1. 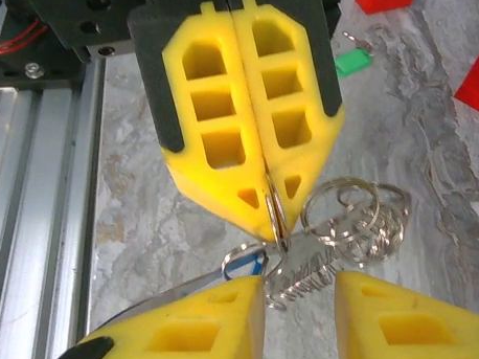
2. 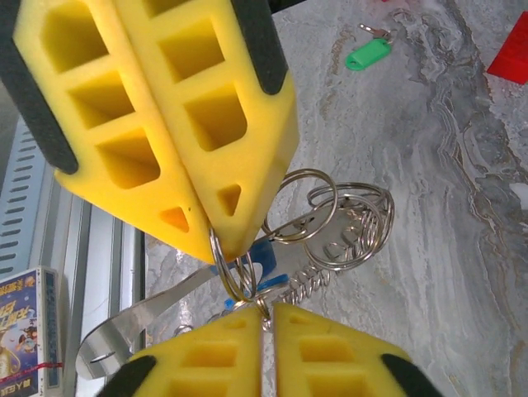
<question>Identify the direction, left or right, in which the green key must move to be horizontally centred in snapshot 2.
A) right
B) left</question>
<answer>B</answer>
